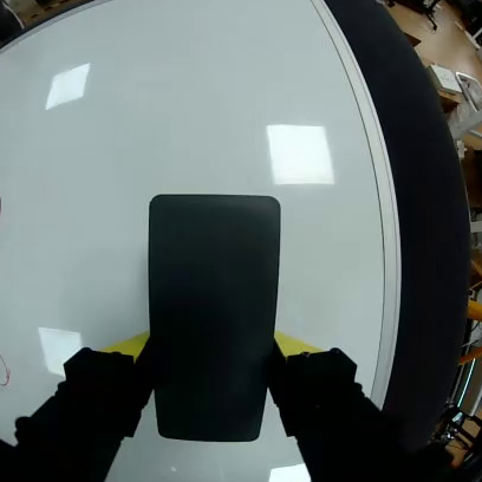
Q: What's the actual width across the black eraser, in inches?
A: 1.9 inches
